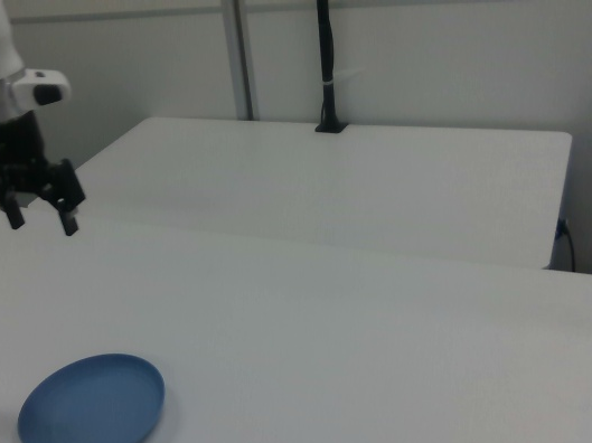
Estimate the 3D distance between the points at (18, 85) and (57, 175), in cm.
11.4
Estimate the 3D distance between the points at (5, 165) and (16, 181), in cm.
4.7
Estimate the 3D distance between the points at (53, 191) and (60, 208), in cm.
2.4
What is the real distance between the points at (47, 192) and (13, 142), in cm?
7.8
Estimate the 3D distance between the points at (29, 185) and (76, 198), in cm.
6.1
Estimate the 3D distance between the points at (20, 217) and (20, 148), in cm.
14.5
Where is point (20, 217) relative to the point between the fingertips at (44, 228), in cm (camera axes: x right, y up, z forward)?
-3.8, 1.7, 1.8
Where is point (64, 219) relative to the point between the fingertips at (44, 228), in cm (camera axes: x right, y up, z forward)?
3.8, 0.9, -4.0
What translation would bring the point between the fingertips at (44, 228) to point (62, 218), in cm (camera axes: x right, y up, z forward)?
3.5, 1.1, -4.3
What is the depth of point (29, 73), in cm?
82.8
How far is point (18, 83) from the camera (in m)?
0.794
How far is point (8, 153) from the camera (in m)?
0.828
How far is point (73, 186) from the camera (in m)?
0.871
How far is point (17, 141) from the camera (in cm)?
82.5
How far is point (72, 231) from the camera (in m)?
0.900
